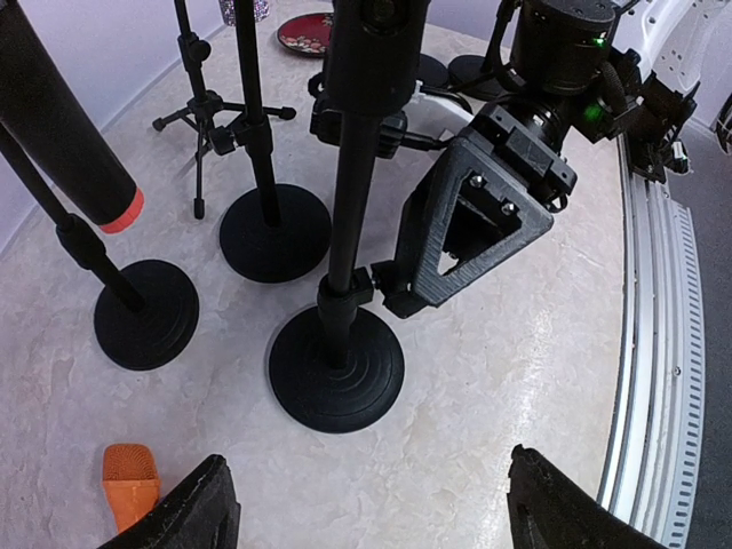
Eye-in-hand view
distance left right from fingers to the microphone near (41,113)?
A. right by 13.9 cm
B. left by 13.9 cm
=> B.
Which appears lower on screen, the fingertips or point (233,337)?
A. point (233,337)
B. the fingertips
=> B.
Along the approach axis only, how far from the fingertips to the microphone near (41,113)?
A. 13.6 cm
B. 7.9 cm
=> B.
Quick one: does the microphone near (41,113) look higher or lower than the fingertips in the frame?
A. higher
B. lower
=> A.
